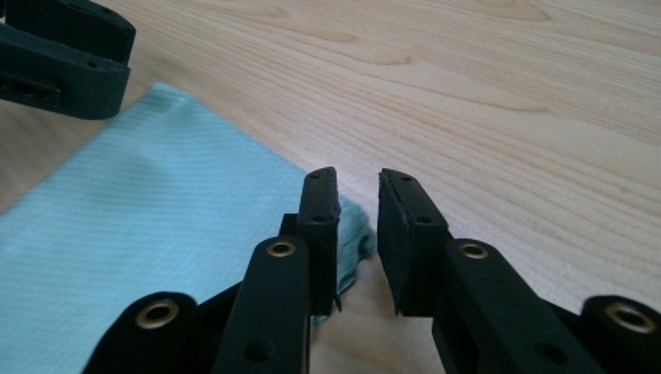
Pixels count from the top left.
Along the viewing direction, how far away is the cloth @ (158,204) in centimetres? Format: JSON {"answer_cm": 13.6}
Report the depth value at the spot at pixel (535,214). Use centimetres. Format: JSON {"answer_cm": 12.2}
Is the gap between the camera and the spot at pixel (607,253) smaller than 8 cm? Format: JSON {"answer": false}
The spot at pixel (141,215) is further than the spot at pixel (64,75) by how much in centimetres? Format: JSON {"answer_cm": 2.5}
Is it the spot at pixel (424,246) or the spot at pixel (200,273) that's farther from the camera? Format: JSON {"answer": "spot at pixel (200,273)"}
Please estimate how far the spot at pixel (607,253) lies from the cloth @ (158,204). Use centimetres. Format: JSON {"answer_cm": 16.5}
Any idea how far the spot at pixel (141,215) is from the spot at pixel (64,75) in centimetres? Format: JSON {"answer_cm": 5.5}
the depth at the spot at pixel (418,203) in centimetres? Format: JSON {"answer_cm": 7.7}
